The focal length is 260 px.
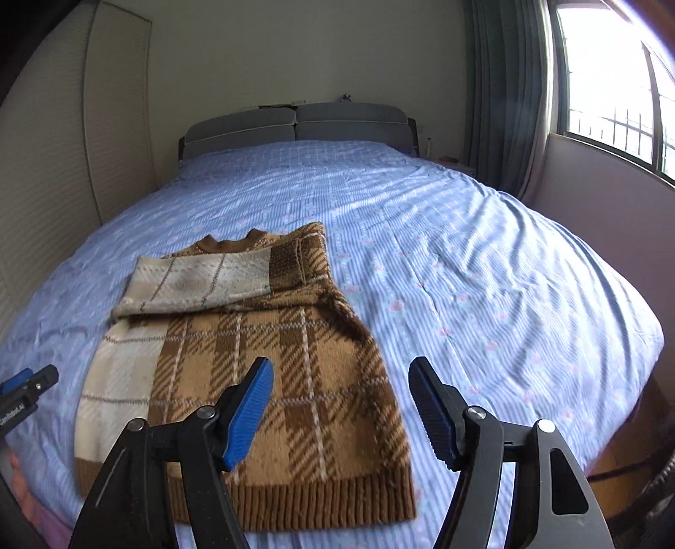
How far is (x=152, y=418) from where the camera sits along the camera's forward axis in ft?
0.651

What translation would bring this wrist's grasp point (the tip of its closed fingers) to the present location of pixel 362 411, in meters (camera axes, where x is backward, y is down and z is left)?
(-0.084, 0.070, -0.018)

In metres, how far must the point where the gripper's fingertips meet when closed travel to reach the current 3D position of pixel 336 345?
0.152

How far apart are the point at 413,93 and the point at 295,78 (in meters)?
1.032

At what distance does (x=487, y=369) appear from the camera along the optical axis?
10.18 inches

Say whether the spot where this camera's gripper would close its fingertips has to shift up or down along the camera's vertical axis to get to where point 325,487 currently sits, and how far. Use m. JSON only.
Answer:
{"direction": "down", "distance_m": 0.120}

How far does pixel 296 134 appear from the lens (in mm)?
1652

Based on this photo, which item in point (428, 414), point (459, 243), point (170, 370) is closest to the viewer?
point (428, 414)

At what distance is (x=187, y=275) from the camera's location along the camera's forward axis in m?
0.348

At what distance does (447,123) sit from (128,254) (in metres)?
2.580

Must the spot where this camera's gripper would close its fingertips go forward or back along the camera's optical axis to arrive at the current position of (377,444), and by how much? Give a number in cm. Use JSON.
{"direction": "forward", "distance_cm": 5.4}

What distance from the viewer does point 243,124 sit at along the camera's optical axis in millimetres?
1576

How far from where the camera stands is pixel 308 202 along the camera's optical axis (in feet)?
1.975

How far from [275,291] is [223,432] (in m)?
0.271

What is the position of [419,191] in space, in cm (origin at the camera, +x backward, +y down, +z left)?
(-73.7, -30.6, -24.2)

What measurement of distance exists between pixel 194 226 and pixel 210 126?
1.687m

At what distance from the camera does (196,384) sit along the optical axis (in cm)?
23.7

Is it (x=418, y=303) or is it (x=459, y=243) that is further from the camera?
(x=459, y=243)

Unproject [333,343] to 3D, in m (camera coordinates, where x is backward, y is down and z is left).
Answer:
(-0.282, 0.057, 0.009)

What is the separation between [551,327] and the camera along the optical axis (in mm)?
286

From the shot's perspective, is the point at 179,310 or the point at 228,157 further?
the point at 228,157

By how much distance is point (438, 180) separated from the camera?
3.143 feet

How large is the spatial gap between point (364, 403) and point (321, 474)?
0.248 ft

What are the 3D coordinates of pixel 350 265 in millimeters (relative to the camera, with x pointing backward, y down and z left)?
(-403, -39, -14)

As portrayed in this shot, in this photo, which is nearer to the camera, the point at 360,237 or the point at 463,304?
the point at 463,304

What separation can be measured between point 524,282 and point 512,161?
162.9 cm

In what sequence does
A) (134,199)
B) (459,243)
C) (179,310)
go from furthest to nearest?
1. (134,199)
2. (459,243)
3. (179,310)
